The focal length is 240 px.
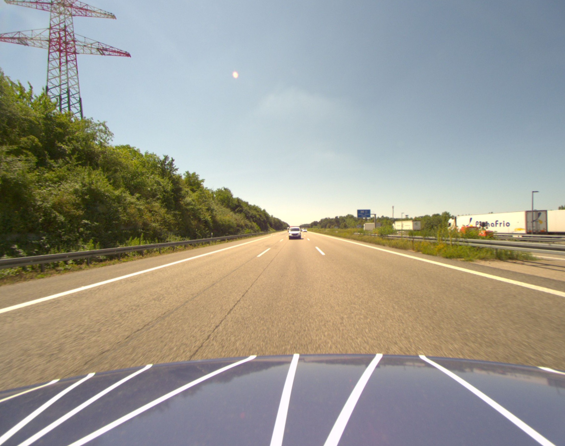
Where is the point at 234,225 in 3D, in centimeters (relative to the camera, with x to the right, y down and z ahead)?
(-895, 60, 4764)

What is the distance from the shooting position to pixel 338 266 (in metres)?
10.1

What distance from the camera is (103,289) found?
7635 millimetres

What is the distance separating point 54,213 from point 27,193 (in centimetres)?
194

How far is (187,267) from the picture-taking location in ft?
37.5

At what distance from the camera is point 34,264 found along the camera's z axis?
9.45 meters

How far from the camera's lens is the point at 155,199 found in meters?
26.3

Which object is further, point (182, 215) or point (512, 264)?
point (182, 215)

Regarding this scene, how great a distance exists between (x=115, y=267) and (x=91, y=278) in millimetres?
3237

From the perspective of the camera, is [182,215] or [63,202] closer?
[63,202]

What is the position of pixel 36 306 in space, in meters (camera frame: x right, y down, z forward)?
(-5.96, 2.05, 6.28)

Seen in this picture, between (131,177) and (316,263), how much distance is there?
2186cm

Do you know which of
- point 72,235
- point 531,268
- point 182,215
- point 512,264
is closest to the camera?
point 531,268

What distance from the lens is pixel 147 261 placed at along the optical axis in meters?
14.3

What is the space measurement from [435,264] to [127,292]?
10.8m

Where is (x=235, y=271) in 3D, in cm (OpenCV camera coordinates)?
(-184, 197, 1000)

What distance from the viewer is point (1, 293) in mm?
7647

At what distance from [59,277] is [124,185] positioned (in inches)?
576

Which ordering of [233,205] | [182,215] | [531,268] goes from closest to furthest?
[531,268], [182,215], [233,205]

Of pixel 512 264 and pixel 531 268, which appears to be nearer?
pixel 531 268

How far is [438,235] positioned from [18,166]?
71.5ft

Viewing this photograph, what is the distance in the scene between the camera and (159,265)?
12531 millimetres

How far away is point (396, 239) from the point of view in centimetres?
1804
